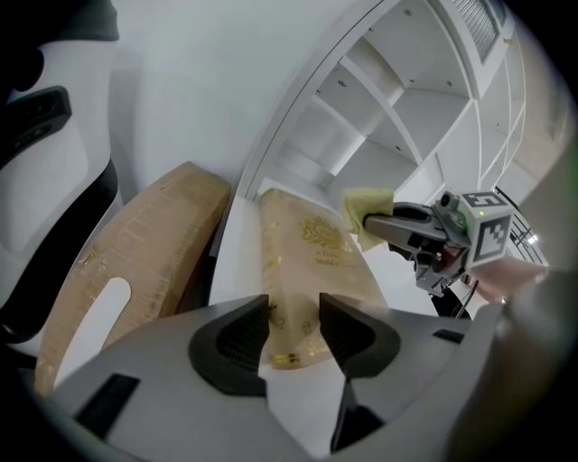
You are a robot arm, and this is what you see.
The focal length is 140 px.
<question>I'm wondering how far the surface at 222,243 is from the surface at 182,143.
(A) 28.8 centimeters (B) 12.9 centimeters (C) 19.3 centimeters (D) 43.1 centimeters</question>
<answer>(D)</answer>
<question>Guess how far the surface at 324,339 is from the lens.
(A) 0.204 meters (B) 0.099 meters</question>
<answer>(B)</answer>
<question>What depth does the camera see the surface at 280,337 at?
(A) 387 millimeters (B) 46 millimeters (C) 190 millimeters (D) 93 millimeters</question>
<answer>(D)</answer>
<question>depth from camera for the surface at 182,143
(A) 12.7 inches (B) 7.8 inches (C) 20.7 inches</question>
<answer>(A)</answer>
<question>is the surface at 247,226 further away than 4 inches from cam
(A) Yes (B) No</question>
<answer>(A)</answer>
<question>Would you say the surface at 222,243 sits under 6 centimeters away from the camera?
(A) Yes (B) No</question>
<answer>(B)</answer>
